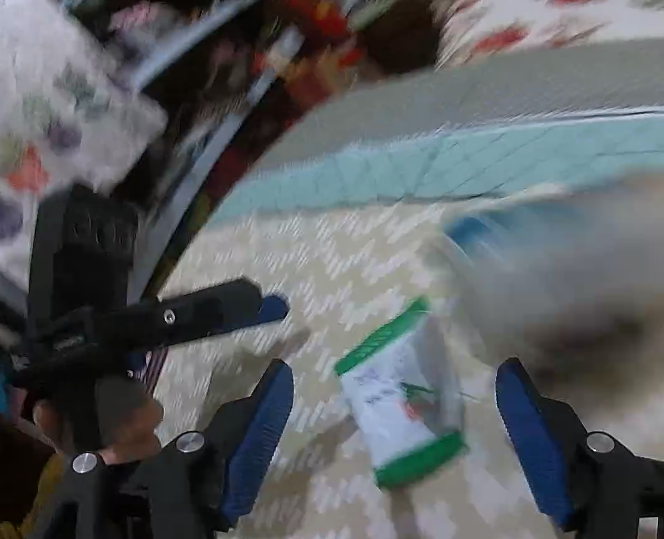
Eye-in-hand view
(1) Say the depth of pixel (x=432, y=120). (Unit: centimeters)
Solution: I'd estimate 34.2 centimeters.
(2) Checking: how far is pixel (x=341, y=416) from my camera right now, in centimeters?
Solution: About 20.5 centimeters.
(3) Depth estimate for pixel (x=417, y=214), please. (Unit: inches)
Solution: The depth is 10.4 inches.
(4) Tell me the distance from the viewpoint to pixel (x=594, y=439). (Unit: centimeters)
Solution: Estimated at 6.5 centimeters.
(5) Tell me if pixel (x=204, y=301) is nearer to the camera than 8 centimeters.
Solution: no
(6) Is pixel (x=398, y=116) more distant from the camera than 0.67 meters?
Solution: no
